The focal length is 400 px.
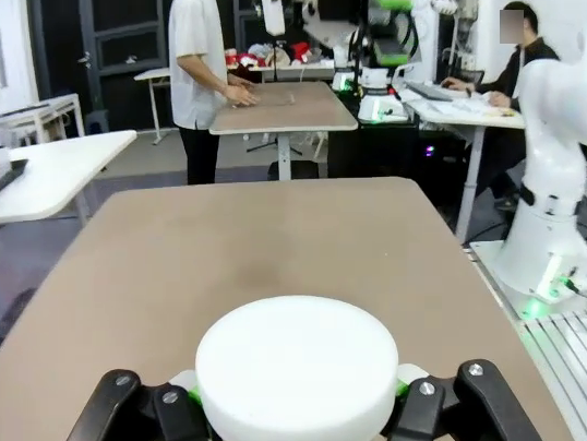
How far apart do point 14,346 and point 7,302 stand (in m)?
1.897

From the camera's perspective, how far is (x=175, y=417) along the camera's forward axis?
0.299 feet

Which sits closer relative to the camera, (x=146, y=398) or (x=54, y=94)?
(x=146, y=398)

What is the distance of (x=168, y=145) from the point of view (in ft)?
13.258

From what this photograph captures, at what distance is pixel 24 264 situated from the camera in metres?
2.091

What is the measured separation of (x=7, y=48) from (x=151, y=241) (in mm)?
5159

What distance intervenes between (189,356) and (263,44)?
403.8 cm

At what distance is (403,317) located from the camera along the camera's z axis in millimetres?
408

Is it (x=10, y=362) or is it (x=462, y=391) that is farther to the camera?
(x=10, y=362)

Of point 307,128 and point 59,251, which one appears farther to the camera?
point 59,251

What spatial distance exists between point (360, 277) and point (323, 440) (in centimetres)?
40.4

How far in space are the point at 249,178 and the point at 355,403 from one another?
3117 mm

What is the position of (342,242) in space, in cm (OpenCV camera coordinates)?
(6.7, 3.1, 54.5)

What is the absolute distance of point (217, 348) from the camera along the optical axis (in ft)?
0.318

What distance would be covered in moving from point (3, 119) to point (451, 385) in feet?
13.227

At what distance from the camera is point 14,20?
3573mm

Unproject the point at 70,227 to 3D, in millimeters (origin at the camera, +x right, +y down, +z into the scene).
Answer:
(-1566, 42, 2476)

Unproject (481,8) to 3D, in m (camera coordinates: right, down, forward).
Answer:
(2.108, -2.415, 3.669)

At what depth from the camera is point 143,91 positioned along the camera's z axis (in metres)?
4.330

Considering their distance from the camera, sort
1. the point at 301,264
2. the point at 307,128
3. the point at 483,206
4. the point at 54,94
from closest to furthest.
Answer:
1. the point at 301,264
2. the point at 307,128
3. the point at 483,206
4. the point at 54,94

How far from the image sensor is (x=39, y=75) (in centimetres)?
416.3

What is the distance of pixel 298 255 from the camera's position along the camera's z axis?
1.708ft

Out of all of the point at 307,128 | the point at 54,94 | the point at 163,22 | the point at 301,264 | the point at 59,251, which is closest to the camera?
the point at 301,264
